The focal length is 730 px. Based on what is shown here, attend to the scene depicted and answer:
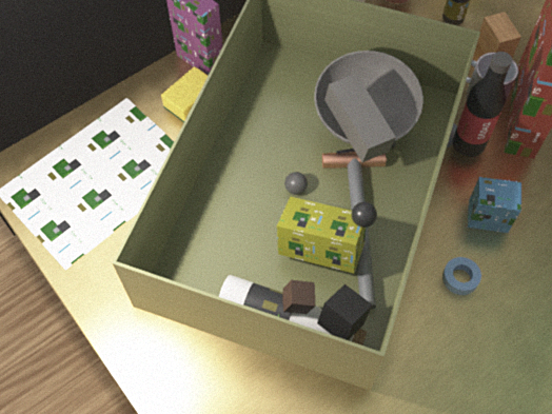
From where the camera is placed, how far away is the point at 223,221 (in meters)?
1.259

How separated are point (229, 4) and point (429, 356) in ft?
3.490

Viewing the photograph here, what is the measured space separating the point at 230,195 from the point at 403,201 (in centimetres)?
30.3

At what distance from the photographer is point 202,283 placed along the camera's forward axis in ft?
3.947

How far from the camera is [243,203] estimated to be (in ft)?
4.185

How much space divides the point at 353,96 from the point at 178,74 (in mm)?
386

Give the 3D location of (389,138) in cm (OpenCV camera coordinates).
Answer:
(18.3, -11.1, 118.8)

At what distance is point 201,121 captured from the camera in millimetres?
1229

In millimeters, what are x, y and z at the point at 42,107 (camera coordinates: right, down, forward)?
(-531, -225, 1658)

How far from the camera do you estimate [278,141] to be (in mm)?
1339

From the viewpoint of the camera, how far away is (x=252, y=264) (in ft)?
3.999

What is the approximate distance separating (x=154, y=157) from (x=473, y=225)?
0.575m

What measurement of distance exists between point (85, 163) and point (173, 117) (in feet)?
0.600

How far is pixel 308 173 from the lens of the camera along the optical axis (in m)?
1.305

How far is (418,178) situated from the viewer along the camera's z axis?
4.259 feet

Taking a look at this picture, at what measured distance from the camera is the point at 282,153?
1326 millimetres

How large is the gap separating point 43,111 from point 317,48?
667 millimetres

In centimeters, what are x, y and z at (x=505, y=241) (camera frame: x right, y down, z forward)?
(38.6, 5.8, 124.0)
